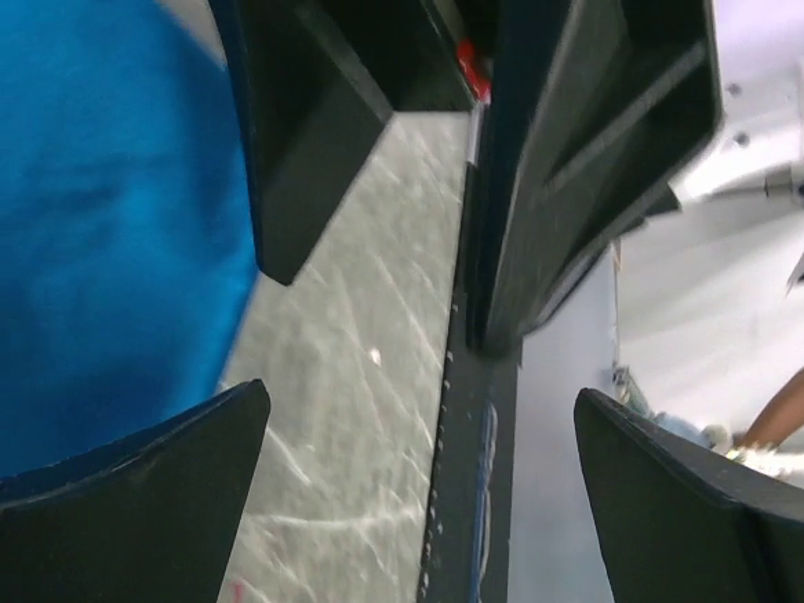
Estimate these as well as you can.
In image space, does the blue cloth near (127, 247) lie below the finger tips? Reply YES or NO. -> NO.
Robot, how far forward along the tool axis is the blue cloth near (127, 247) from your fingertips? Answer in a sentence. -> Depth-wise, along the approach, the blue cloth near (127, 247) lies in front of the fingers by 52 millimetres.
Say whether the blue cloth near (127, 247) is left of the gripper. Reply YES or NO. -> YES.
